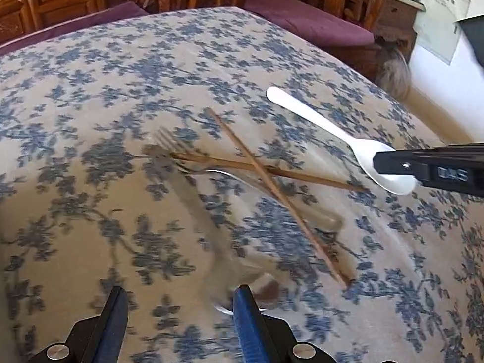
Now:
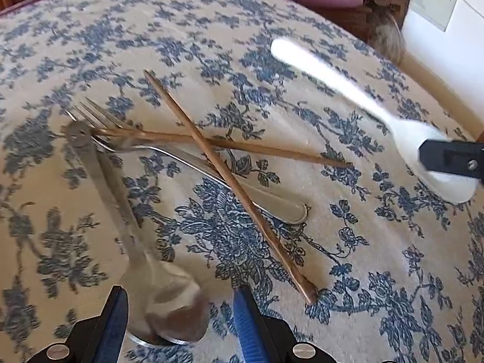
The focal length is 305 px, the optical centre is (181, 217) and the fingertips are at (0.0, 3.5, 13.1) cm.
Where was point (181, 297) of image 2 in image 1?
[255, 283]
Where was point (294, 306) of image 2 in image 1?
[333, 290]
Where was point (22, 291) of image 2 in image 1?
[118, 280]
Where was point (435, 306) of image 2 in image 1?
[436, 295]
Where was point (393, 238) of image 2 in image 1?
[402, 244]
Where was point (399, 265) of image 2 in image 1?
[406, 264]
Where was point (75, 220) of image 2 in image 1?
[163, 225]
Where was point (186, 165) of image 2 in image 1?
[249, 187]
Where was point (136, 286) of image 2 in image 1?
[220, 275]
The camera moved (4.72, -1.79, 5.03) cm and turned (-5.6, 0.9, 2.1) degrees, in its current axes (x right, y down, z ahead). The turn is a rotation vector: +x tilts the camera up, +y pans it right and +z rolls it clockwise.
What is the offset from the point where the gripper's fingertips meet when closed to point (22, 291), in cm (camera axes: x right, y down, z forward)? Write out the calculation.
In image 1: (118, 280)
Lens distortion: too large to triangulate
Estimated depth ≈ 15.5 cm
Right of the camera ≈ -9.2 cm
Down from the camera ≈ 4.2 cm
From the fingertips = (right, down, depth) − fingertips = (-9.2, 4.2, 15.5) − (0.0, 3.5, 13.1) = (-9.2, 0.7, 2.4) cm
Between the fingers? no
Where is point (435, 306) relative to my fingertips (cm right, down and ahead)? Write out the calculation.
In image 1: (436, 295)
Lens distortion: large, but it has little effect on this depth
Corrected for the turn = (436, 295) rotated by (5.6, -0.9, -2.1) degrees = (426, 254)
Parallax in y = 254 − 306 = -52 px
Pixels from centre = 254 − 217 = 37 px
Depth = (focal length × move down − pixels from centre × move ahead) ÷ parallax = (305 × (-1.79) − 37 × 5.03) ÷ (-52) = (-545.95 − 186.11) ÷ (-52) = -732.06 ÷ (-52) = 14.1 cm
Right of the camera ≈ 16.6 cm
Down from the camera ≈ 5.8 cm
From the fingertips = (right, down, depth) − fingertips = (16.6, 5.8, 14.1) − (0.0, 3.5, 13.1) = (16.6, 2.3, 1.0) cm
Between the fingers? no
